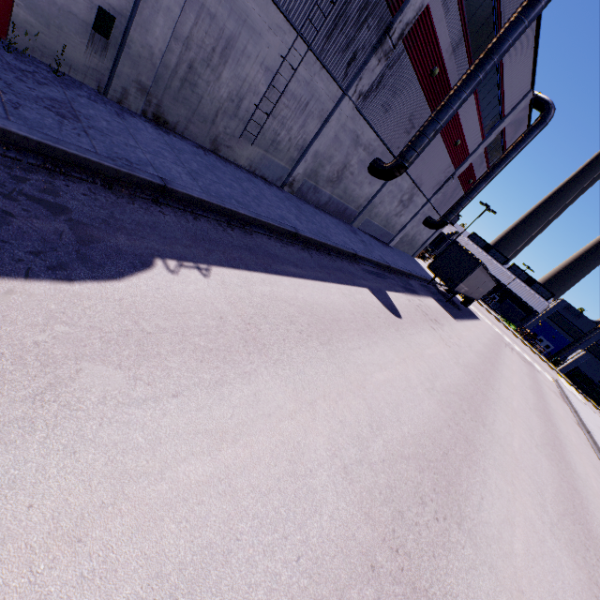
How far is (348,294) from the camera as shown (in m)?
10.1

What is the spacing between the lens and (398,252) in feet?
93.9

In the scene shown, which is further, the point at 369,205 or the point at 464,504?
the point at 369,205

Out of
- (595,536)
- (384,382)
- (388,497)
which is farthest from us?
(595,536)

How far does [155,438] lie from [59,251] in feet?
8.97

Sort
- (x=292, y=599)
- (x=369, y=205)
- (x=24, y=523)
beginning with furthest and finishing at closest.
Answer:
(x=369, y=205)
(x=292, y=599)
(x=24, y=523)

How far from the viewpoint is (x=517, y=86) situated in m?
21.1

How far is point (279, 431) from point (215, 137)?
1123 cm

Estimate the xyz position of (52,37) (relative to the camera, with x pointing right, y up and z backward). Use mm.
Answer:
(-6015, 6356, -7277)

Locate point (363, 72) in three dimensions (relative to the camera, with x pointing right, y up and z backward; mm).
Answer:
(2691, 9668, -12758)

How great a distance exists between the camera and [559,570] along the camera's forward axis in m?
5.72

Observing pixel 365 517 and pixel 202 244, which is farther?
pixel 202 244

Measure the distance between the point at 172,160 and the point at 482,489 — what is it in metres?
10.6

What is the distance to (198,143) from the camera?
11.1 m

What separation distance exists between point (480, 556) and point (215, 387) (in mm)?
4844

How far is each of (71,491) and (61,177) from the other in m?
4.95

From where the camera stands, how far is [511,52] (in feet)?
58.4

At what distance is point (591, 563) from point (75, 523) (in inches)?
407

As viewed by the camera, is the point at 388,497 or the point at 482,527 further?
the point at 482,527

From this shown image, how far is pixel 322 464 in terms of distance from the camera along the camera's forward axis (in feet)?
13.1

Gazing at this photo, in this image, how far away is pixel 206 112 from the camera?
10539 millimetres

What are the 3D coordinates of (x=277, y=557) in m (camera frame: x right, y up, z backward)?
(-0.22, -2.41, -2.81)

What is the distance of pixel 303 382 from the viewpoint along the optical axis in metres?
5.01
